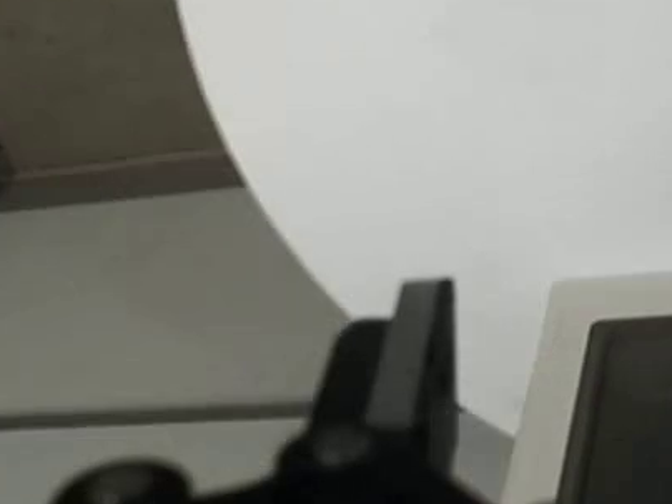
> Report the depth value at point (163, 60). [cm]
approximately 174.6cm
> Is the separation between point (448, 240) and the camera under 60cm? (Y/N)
N
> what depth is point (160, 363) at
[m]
approximately 1.532m
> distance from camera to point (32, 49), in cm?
approximately 180.6cm
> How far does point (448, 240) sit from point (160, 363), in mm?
approximately 731mm
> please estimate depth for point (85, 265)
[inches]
approximately 70.2in
